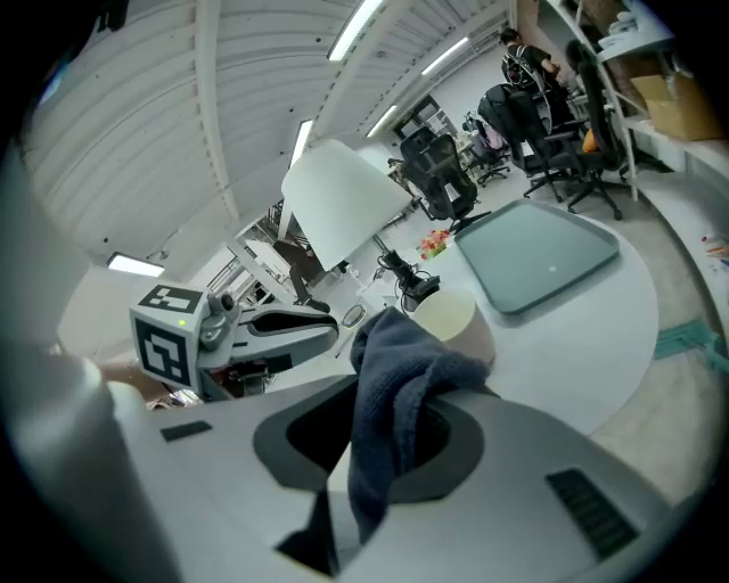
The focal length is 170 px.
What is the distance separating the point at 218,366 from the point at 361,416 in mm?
113

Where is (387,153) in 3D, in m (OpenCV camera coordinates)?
(0.503, -3.925, 4.160)

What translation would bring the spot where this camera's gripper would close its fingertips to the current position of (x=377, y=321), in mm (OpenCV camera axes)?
(12, -32, 7)

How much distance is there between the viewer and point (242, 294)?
3.21 m

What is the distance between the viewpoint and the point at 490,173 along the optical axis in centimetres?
226.2

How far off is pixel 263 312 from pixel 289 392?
135mm

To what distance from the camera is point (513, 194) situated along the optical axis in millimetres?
1571

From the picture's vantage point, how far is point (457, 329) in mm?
161

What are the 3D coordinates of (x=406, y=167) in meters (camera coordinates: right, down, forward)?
(0.304, -1.038, 1.269)

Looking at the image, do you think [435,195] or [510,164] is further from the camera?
[510,164]

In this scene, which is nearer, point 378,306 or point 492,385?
point 492,385

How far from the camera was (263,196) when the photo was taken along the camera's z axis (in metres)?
3.19

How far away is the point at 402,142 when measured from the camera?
1.10 meters

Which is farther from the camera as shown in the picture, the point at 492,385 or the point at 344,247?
the point at 344,247

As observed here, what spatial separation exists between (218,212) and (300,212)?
3654 millimetres

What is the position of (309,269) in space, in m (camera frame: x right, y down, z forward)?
(-1.761, -0.595, 4.790)

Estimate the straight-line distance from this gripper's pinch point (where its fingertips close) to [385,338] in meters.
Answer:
0.03

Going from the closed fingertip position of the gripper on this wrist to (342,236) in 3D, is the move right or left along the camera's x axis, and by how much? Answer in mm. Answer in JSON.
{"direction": "left", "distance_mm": 33}

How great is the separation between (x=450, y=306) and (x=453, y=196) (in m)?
1.56

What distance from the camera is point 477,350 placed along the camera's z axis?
16.1 centimetres

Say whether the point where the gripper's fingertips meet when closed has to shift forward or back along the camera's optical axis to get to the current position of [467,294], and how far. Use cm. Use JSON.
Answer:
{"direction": "forward", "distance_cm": 7.3}

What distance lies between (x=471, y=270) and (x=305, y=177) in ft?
1.17

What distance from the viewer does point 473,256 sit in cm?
36.0

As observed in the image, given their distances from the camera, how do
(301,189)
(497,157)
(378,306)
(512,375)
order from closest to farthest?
1. (512,375)
2. (301,189)
3. (378,306)
4. (497,157)

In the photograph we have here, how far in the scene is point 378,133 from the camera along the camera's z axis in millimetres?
4067

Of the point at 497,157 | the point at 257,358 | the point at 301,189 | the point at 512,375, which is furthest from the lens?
the point at 497,157

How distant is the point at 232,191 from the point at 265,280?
183.2cm
